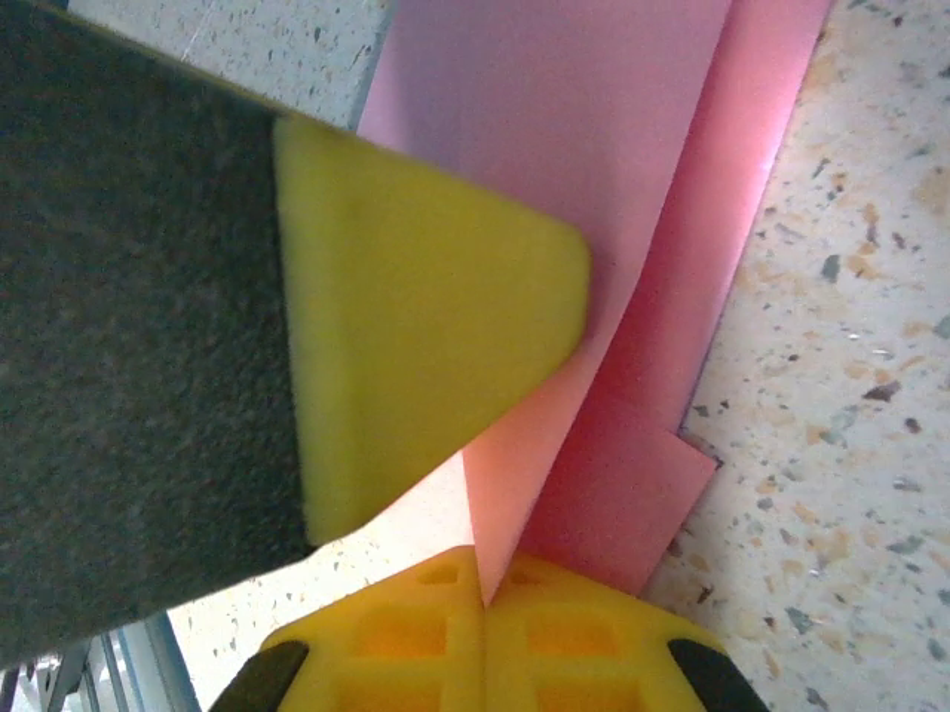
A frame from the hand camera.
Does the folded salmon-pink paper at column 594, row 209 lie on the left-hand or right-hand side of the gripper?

right

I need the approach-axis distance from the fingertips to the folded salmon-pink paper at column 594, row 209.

0.017 m

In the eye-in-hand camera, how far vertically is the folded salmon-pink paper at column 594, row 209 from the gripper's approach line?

0.055 m up

